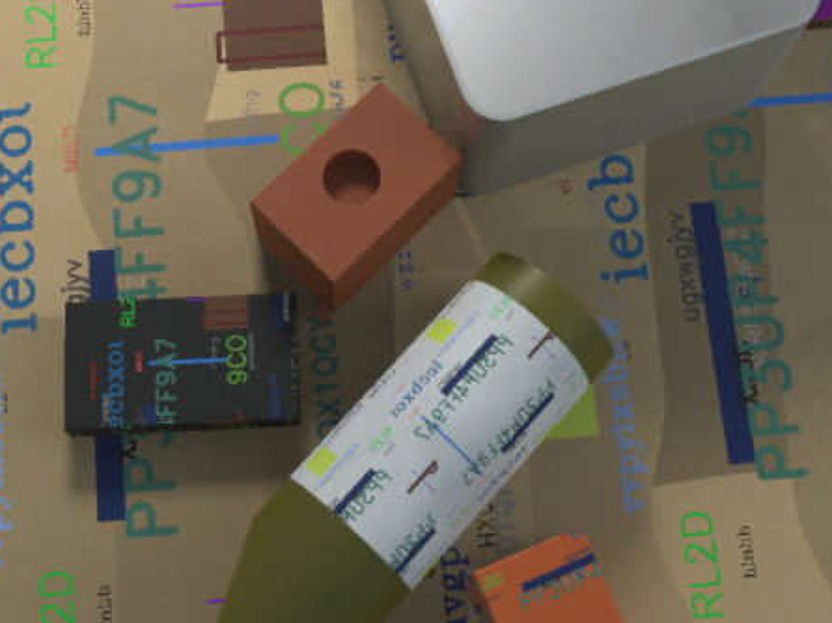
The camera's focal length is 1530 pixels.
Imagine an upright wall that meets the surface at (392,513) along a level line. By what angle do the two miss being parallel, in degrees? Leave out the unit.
74

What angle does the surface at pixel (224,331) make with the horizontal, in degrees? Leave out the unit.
0

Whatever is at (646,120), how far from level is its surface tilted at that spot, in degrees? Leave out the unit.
90

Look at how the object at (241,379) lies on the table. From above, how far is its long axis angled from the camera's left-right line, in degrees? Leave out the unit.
3

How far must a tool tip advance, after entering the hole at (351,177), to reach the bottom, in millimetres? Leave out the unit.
9

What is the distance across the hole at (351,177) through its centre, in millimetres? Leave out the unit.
22

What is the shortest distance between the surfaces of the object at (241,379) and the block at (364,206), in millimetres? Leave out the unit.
7

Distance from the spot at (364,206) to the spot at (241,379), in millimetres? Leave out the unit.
81

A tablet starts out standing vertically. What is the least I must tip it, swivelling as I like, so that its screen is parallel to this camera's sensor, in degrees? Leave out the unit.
76

